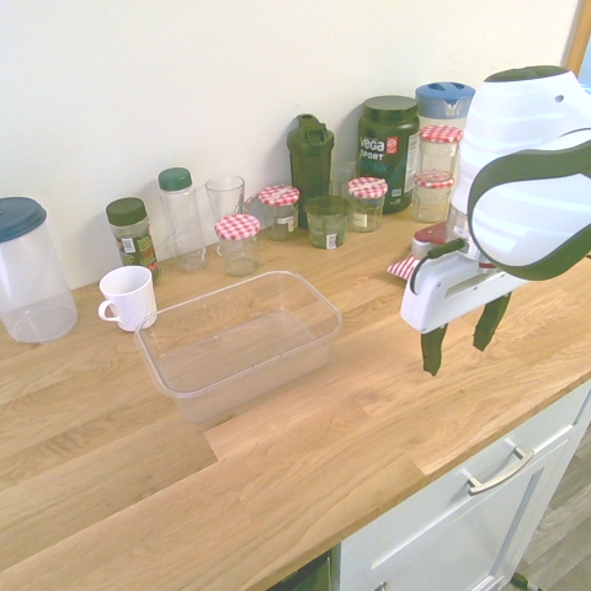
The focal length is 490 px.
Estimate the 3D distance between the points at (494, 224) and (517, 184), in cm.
3.3
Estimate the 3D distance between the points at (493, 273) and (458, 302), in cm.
5.4
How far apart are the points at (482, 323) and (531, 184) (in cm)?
32.2
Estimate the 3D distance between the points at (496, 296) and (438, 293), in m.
0.11
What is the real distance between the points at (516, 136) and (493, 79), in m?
0.06
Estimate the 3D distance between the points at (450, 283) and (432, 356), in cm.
11.9
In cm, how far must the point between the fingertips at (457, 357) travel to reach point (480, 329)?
4.8
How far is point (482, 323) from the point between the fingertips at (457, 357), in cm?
5.4
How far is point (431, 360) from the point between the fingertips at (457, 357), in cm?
5.7
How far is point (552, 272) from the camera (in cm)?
36.0
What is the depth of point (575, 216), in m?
0.33
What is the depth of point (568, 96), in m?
0.40
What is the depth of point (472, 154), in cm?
45.7
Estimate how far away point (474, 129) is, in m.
0.45
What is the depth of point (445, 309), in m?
0.53
